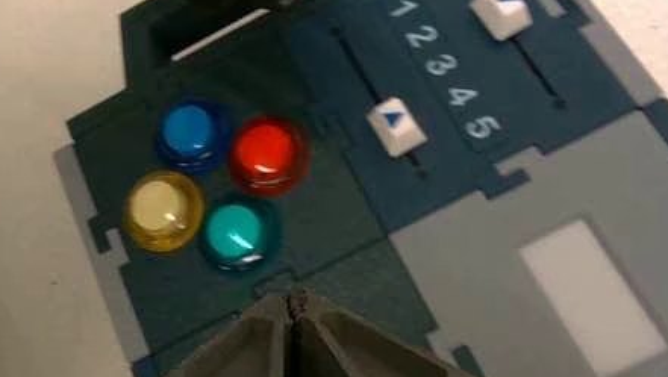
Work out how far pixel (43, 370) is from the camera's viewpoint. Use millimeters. 323 millimeters.
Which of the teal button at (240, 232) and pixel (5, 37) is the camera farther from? Pixel (5, 37).
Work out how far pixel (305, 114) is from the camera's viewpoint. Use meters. 0.260 meters.
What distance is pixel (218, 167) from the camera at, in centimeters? 25.8 centimeters.
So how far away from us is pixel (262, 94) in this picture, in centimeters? 26.5 centimeters.
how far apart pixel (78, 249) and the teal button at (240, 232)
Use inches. 5.9 inches.
